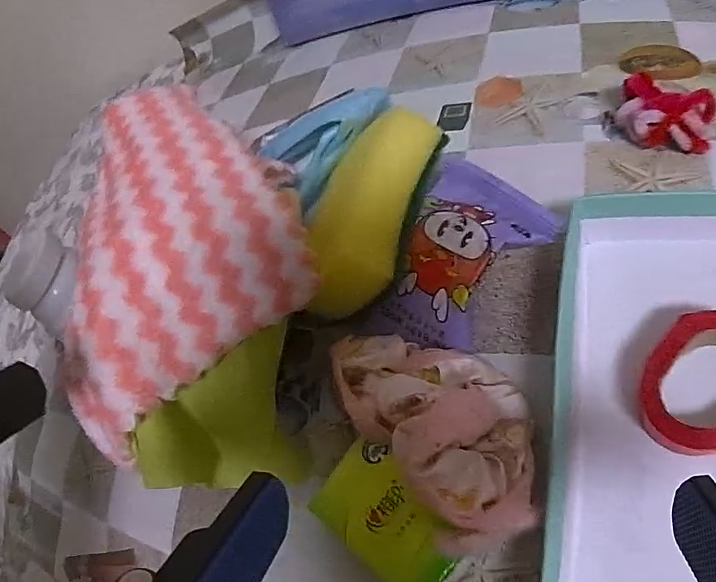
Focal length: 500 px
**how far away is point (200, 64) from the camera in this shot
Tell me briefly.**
54.1 centimeters or so.

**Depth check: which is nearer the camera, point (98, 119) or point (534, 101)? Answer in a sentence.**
Point (534, 101) is in front.

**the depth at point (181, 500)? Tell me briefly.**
Around 24.8 centimeters.

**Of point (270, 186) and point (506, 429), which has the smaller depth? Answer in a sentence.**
Point (506, 429) is in front.

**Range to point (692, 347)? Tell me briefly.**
Estimated at 15.9 centimeters.

